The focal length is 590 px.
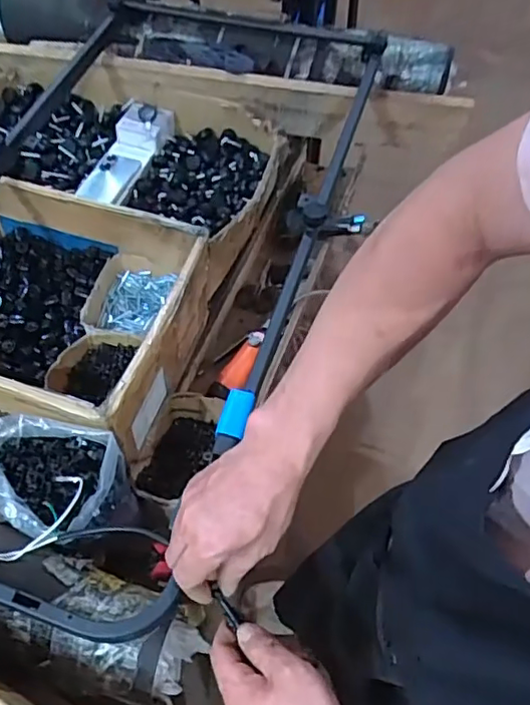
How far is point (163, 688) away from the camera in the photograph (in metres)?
0.517

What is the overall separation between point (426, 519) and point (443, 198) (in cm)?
22.9

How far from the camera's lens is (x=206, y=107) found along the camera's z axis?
1155 mm

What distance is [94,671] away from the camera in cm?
50.7

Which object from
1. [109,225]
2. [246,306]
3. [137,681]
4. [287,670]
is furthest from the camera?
[246,306]

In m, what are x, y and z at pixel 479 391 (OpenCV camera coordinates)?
(0.593, 0.118, 1.745)

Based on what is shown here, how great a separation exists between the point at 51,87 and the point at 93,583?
1013 mm

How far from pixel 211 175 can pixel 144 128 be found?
0.166 metres

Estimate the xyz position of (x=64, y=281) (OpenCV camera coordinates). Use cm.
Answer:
(-33.0, -11.6, 94.3)

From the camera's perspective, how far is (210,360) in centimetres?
99.7

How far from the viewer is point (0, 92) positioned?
119.6cm

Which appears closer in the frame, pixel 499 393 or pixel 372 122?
pixel 372 122

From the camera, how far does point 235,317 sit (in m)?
1.049

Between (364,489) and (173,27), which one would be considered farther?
(364,489)

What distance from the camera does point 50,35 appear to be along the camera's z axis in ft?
4.421

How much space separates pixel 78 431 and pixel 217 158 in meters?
0.670

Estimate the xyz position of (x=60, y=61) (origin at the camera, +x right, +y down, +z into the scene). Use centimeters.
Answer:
(-41.0, -57.5, 118.0)

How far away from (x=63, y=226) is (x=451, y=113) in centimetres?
69.6

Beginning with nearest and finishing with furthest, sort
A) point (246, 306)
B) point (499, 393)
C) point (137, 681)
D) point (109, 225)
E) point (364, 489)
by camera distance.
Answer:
point (137, 681)
point (109, 225)
point (246, 306)
point (364, 489)
point (499, 393)

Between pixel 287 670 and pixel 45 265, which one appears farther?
pixel 45 265

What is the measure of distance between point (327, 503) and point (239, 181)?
2.770ft

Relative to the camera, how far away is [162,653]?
0.522m

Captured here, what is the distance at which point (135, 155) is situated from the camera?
3.769 ft
